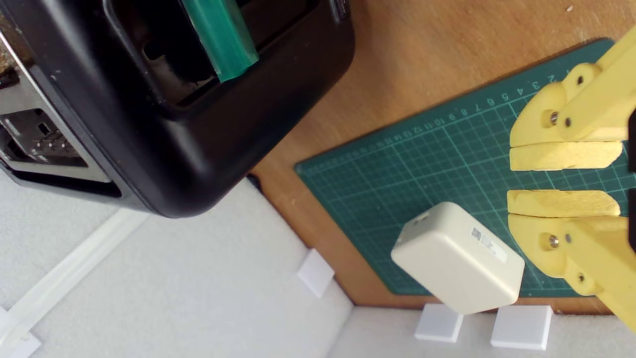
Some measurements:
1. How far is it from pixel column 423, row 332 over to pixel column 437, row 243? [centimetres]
24.4
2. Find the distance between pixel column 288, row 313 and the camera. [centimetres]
71.4
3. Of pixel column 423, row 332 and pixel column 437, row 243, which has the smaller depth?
pixel column 437, row 243
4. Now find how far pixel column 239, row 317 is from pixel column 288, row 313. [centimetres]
10.5
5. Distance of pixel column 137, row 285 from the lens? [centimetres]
56.5
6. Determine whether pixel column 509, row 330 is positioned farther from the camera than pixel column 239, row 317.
no
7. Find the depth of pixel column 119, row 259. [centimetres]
55.7
